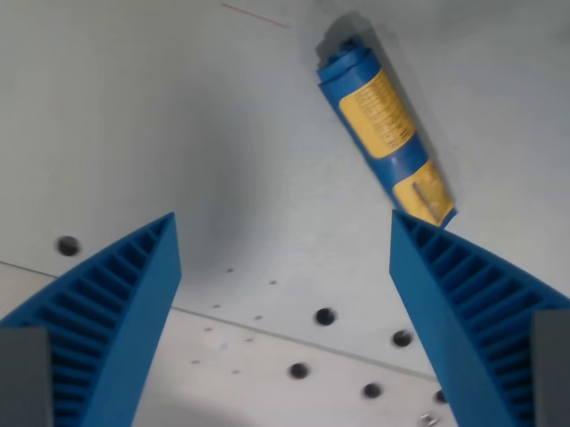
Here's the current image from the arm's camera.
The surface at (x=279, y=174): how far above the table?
0.000 meters.

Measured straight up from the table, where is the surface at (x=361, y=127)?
0.027 meters.

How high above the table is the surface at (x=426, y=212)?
0.029 meters.

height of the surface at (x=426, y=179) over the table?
0.027 meters.

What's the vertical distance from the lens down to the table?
0.366 meters.

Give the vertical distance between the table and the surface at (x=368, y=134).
0.027 meters.

